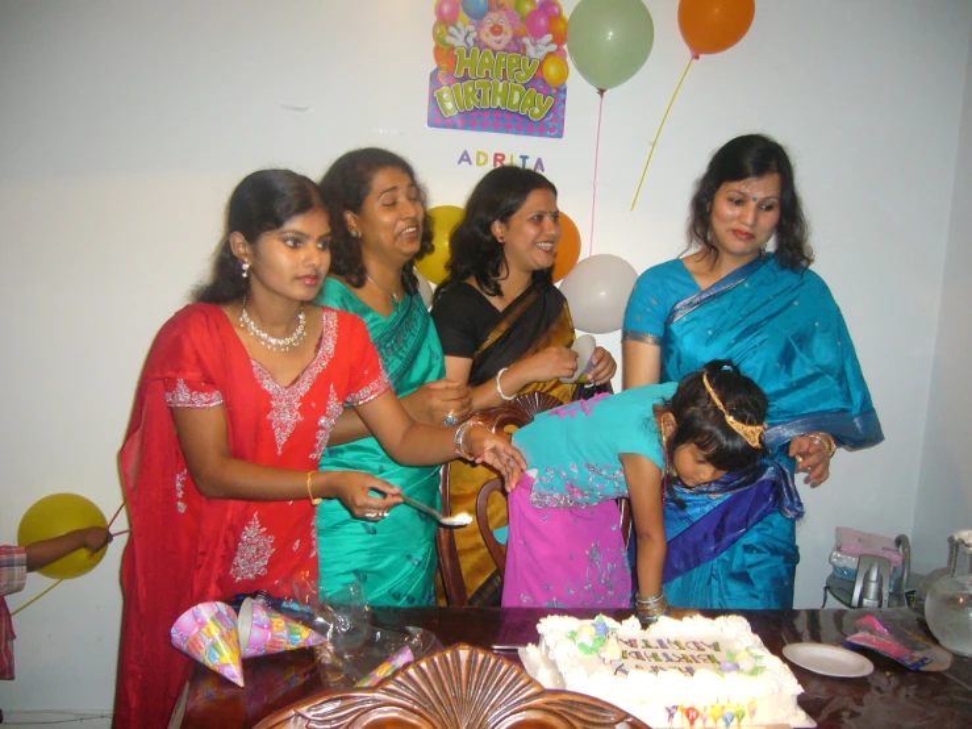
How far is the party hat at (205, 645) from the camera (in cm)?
112.2
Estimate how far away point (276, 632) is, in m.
1.181
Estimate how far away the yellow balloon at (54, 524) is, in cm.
242.4
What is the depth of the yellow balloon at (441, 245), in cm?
246.9
